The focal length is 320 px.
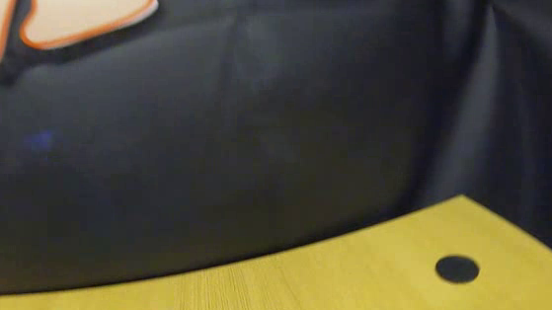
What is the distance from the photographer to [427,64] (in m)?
0.40

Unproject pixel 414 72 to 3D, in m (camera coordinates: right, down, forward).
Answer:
(0.197, -0.130, 0.393)

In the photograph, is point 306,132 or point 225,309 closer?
point 225,309

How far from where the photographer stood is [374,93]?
0.38 meters

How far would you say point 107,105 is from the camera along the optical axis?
0.28 meters

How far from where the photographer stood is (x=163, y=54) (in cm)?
28.6

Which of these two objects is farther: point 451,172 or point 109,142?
point 451,172

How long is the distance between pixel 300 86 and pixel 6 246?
1.367 ft

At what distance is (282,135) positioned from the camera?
346 millimetres

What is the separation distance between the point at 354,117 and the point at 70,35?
0.33 meters

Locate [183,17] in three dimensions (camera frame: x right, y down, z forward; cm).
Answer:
(-8.3, -16.2, 28.4)

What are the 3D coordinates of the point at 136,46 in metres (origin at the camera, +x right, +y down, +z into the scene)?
(-0.129, -0.126, 0.275)

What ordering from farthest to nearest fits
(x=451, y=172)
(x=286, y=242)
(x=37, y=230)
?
(x=451, y=172) > (x=286, y=242) > (x=37, y=230)

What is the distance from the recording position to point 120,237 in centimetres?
31.3

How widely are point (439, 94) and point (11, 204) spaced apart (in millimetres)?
595

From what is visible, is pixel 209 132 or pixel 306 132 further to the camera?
pixel 306 132

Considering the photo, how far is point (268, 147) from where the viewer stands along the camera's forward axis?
343mm

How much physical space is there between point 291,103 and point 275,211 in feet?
0.46

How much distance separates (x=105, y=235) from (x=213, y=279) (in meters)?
0.14

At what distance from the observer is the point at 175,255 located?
339 mm

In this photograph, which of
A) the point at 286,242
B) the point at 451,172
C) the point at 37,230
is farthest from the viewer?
the point at 451,172

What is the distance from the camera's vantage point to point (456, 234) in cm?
35.5

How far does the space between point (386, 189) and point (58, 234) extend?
16.69 inches
